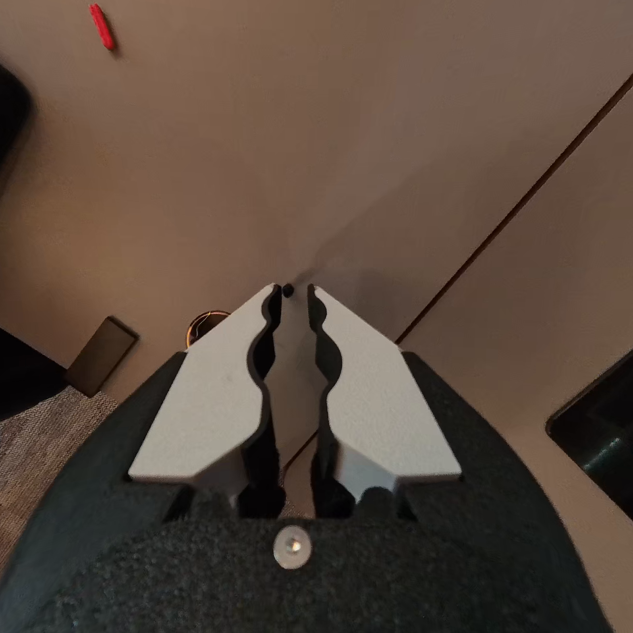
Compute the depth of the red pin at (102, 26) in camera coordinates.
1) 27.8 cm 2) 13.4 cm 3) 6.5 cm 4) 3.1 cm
2) 13.4 cm
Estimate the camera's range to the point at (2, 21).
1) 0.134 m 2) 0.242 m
1) 0.134 m
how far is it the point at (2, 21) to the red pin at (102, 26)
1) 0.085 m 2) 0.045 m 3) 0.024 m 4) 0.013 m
2) 0.045 m
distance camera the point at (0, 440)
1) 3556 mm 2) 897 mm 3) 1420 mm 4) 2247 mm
2) 897 mm
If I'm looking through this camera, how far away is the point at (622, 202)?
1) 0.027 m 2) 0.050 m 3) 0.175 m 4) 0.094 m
3) 0.175 m
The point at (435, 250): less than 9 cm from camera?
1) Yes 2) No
2) No
